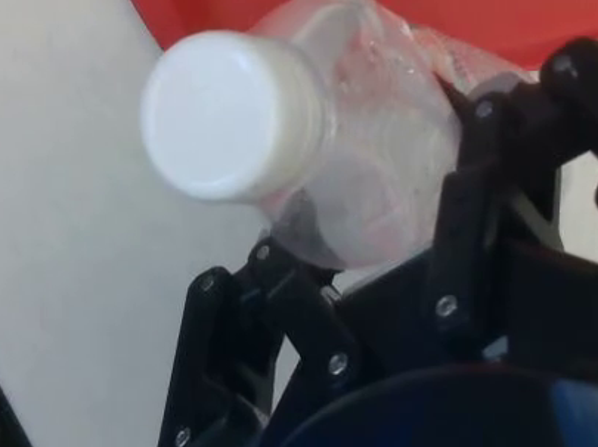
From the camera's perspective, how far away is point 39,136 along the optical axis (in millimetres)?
546

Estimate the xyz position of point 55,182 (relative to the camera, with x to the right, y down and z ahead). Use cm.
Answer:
(-15.2, -2.6, 56.0)

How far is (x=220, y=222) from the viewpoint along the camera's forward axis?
0.555m

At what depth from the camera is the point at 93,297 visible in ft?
1.961

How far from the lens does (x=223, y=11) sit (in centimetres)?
48.8

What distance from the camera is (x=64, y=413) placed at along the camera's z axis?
0.653 metres

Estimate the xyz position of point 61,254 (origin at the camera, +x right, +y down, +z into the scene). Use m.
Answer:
(-0.155, 0.020, 0.586)

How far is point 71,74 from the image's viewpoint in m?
0.523

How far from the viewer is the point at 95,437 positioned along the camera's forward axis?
658 mm

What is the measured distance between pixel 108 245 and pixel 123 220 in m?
0.023

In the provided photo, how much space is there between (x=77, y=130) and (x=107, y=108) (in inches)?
0.99

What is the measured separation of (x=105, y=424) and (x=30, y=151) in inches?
8.54

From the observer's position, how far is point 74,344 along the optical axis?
62.0 cm

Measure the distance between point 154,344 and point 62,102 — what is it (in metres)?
0.177

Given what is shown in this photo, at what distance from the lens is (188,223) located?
55.9 centimetres

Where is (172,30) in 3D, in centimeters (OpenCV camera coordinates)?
(-6.7, -10.2, 47.5)

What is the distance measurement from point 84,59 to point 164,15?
72mm

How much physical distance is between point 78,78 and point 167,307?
16.1 centimetres
